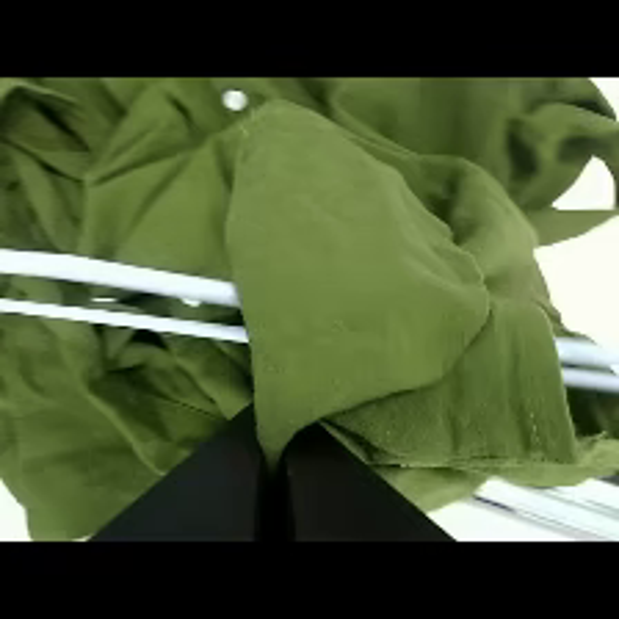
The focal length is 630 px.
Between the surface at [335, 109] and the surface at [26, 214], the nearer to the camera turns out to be the surface at [335, 109].
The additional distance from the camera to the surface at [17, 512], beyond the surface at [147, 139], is 0.130 meters.
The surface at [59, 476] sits 0.539 meters from the camera.
